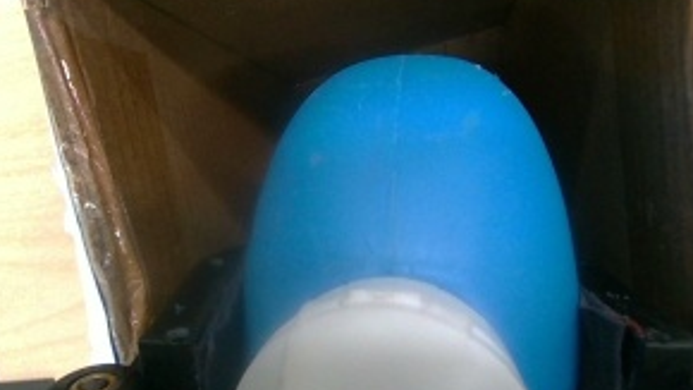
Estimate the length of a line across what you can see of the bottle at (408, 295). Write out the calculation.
Real size: about 5.3 cm
Edges: (244, 295), (577, 295)
Size in the image = 577 - 244 = 333 px
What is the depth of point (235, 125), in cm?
15.5
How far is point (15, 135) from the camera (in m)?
0.292
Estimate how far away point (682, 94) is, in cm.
7.4
